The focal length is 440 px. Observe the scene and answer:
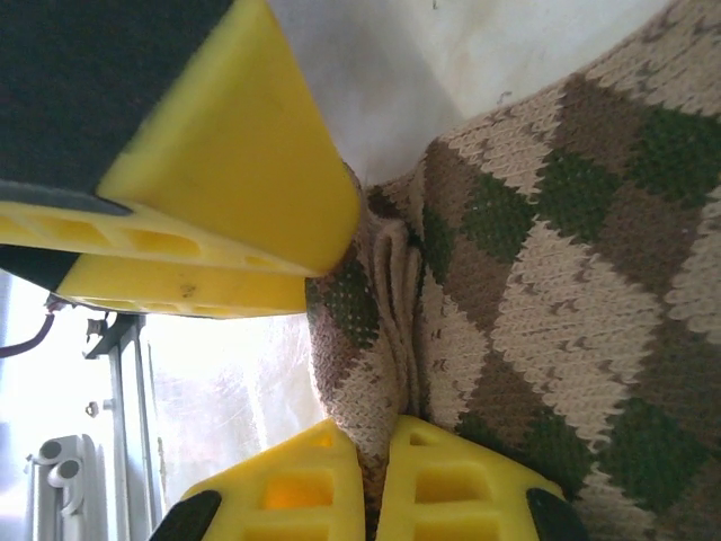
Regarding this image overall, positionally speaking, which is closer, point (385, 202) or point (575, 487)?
point (575, 487)

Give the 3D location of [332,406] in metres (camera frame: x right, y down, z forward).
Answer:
(-0.005, 0.023, 0.079)

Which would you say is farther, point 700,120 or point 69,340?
point 69,340

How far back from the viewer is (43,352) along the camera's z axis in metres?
0.39

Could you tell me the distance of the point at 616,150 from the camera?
6.8cm

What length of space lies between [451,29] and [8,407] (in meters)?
0.60

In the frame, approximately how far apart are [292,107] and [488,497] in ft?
0.20

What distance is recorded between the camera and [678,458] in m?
0.06

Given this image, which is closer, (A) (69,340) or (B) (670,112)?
(B) (670,112)

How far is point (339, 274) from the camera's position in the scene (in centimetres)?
8.2

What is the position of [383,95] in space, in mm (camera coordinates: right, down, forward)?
(6, -49, 119)

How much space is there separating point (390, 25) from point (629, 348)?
0.335 feet

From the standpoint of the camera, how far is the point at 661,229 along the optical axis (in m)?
0.06

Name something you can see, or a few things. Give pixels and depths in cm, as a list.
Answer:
- argyle sock (541,282): 7.3 cm

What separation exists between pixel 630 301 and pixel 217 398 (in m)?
0.14

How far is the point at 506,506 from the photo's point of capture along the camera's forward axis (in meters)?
0.06

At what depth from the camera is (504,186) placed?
0.08 m

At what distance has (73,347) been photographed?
31.2 cm
